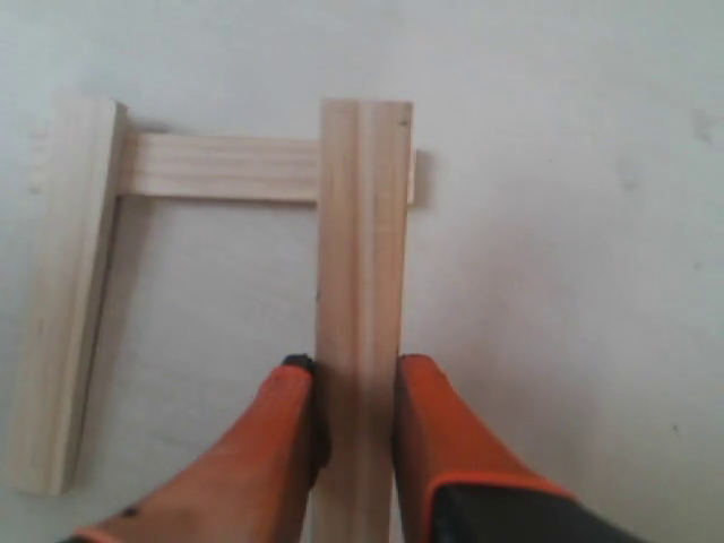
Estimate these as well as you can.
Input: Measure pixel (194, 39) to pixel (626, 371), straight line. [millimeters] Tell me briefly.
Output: Just about 159mm.
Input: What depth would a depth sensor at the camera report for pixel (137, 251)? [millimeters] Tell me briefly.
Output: About 165mm from the camera.
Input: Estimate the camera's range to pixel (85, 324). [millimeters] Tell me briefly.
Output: Depth: 161mm.
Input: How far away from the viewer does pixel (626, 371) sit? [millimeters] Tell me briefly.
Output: 160mm, roughly.
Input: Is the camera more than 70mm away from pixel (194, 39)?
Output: yes
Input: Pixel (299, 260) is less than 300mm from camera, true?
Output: yes
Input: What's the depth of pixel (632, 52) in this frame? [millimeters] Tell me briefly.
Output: About 165mm.
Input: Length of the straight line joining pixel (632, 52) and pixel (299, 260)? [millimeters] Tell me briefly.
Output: Around 116mm.
